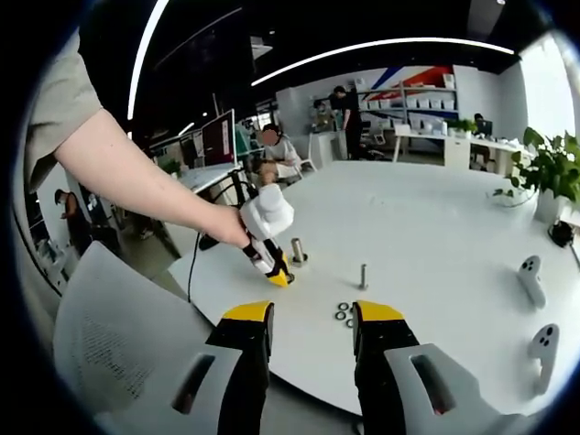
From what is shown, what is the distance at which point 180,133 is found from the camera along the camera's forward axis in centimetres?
445.7

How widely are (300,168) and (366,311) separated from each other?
8.207 feet

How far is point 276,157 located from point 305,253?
218.8 cm

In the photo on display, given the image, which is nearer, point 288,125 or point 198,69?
point 198,69

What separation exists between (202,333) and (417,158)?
14.781 ft

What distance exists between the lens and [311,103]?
509.9 centimetres

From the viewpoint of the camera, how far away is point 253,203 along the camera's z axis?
28.9 centimetres

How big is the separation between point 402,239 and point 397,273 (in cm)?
11.7

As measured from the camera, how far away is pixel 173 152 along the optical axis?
4.307m

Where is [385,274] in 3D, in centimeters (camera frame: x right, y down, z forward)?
(18.3, 11.0, 33.2)

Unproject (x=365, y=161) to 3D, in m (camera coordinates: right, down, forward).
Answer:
(0.461, -0.349, 1.107)

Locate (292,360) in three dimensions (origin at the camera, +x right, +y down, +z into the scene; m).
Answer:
(0.000, 0.208, 0.227)

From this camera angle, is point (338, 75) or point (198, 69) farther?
point (338, 75)

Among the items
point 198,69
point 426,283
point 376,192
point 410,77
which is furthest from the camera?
point 410,77

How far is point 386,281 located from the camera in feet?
1.034

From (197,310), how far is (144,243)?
10.835ft

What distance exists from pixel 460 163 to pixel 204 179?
297.9 centimetres

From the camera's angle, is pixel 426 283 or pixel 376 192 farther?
pixel 376 192

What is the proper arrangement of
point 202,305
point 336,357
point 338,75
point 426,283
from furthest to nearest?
point 338,75
point 202,305
point 426,283
point 336,357

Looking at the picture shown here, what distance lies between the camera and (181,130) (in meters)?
4.469

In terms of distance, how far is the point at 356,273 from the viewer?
14.04 inches

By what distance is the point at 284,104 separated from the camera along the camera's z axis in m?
5.205

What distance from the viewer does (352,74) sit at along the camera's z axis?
4.245 metres
